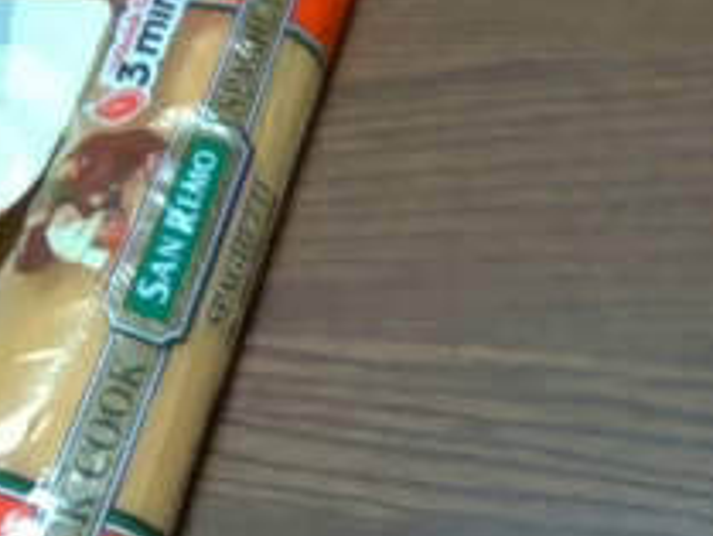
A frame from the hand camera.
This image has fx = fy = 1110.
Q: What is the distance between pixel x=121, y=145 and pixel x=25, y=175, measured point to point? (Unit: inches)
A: 2.1
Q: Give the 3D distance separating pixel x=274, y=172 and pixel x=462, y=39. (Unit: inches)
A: 3.8
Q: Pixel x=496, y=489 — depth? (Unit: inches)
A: 11.8
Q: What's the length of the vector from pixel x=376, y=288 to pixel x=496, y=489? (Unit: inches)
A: 3.0
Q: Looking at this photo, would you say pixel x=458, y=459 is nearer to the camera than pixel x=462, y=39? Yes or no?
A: Yes.
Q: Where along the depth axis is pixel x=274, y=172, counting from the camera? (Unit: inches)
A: 14.1
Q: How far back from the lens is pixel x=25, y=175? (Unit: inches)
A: 14.9
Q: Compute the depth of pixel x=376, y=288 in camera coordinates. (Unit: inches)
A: 13.6
